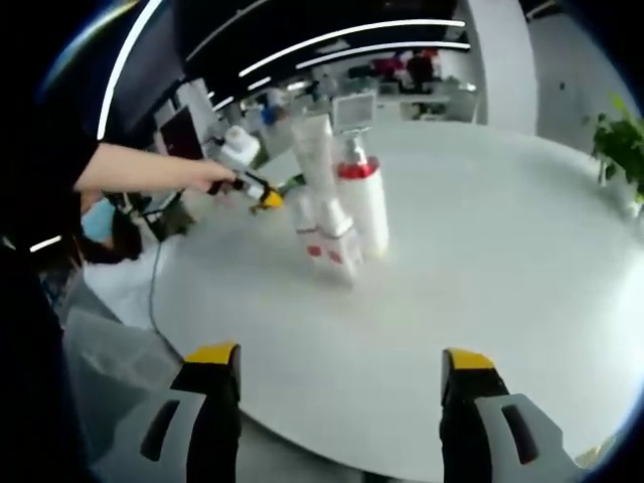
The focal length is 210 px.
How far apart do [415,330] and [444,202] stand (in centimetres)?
24.2

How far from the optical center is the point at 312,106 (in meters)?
2.519

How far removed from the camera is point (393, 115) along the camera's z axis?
1.918 m

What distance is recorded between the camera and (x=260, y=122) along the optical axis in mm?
2623

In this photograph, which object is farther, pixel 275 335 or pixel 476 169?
pixel 476 169

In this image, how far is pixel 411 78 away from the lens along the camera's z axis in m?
2.630

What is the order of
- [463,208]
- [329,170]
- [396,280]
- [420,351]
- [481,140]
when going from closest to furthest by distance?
[420,351] → [329,170] → [396,280] → [463,208] → [481,140]

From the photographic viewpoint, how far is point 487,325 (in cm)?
17.2

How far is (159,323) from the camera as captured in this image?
0.290 metres

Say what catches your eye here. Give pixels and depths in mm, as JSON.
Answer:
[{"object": "table", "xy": [483, 262], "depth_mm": 229}, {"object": "red collar", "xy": [360, 169], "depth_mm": 200}, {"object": "short tube", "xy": [330, 247], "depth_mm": 220}, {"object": "tall white tube", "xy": [314, 151], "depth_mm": 216}]

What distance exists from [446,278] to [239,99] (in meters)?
5.556

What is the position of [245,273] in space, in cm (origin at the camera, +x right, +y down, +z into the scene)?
(-14.8, 3.5, 32.8)

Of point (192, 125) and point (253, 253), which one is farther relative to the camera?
point (192, 125)

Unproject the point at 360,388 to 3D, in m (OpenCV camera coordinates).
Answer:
(0.024, 0.128, 0.168)

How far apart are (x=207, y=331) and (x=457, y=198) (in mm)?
466

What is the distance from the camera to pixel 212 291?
0.317 m

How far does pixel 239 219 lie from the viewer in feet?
1.575

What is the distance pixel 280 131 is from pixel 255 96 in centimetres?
254.4
